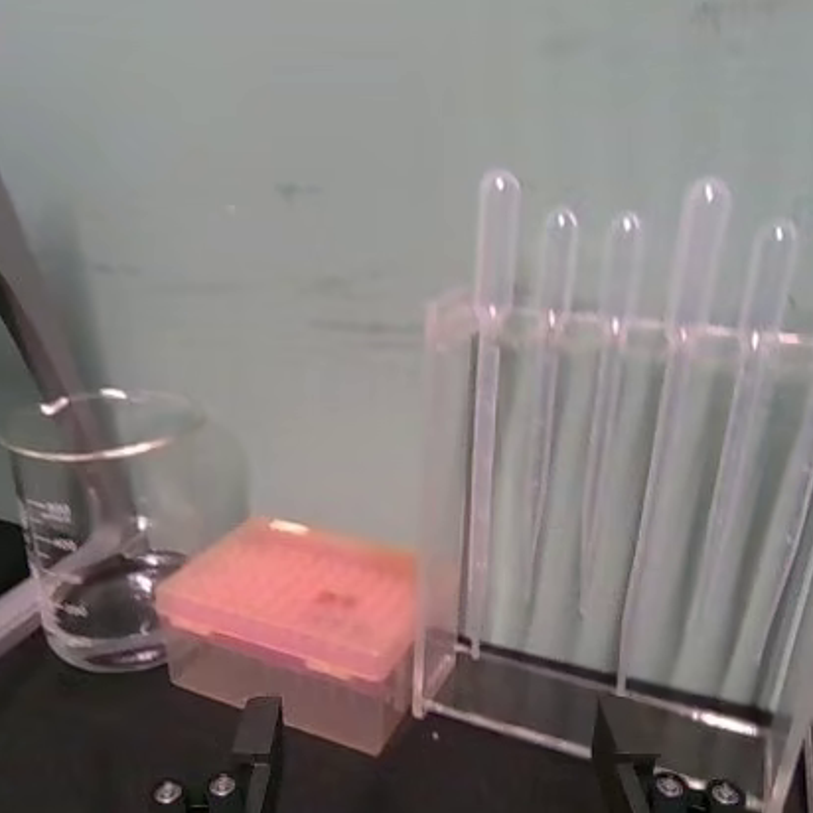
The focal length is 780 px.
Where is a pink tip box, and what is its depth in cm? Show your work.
Pixel: (300, 612)
Edges: (156, 592), (410, 658)
Apparent size = sqrt((410 - 156)^2 + (658 - 592)^2) = 262 px
Physical size ≈ 11.9 cm
Depth = focal length * physical size / apparent size = 780 * 11.9 / 262 = 35.4 cm
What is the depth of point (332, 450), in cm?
40.0
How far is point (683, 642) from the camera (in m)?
0.36
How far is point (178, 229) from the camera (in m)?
0.39
